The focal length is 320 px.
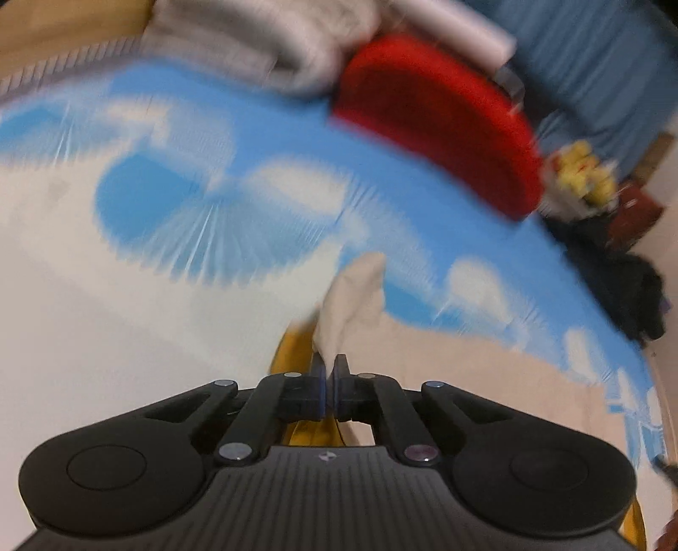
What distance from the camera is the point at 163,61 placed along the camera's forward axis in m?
0.573

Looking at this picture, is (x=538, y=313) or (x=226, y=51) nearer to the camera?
(x=538, y=313)

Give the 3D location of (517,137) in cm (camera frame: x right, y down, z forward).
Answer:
(42.4, -32.6, 56.6)

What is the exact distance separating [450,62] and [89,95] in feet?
2.538

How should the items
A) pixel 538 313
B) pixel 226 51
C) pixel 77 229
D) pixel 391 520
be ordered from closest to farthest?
pixel 391 520, pixel 77 229, pixel 538 313, pixel 226 51

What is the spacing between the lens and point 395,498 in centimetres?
4.6

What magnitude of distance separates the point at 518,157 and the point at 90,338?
0.811m

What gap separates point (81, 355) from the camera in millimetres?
165

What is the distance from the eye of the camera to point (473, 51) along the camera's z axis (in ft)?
1.812

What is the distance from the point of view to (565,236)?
0.885 m

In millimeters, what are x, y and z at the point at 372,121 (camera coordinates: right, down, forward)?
(98, -370, 656)

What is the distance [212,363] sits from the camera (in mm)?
211

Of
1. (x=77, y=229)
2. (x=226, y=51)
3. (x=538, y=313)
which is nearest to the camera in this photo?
(x=77, y=229)

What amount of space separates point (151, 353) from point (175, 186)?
203mm

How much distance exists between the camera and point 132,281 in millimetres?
221

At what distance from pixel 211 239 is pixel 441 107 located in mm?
570

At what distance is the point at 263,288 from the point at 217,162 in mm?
212

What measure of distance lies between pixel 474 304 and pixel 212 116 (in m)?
0.511

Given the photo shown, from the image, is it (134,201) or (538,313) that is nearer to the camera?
(134,201)

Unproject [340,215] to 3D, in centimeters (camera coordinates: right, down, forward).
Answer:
(1.4, -8.6, 40.4)

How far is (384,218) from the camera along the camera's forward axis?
1.467 ft

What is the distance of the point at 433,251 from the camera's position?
0.451 metres

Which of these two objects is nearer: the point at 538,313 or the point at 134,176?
the point at 134,176
